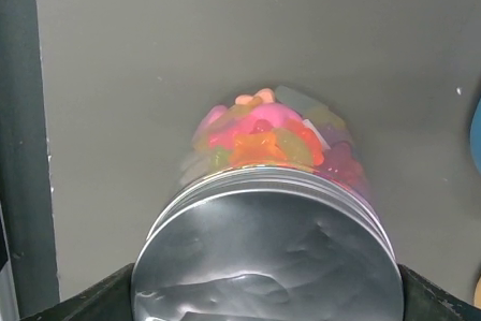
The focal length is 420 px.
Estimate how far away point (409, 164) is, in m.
0.22
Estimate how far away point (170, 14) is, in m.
0.18
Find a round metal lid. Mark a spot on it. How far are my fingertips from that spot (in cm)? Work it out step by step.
Where the fingertips would meet: at (268, 274), depth ≈ 14.9 cm
Round metal lid: at (268, 296), depth ≈ 12.0 cm
Forward = object depth - fingertip depth = 12.0 - 14.9 = -2.9 cm
Right of the fingertips ≈ 0.1 cm
Down from the fingertips ≈ 0.3 cm
Total distance = √(forward² + right² + down²) = √((-2.9)² + 0.1² + 0.3²) = 2.9 cm
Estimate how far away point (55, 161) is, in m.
0.22
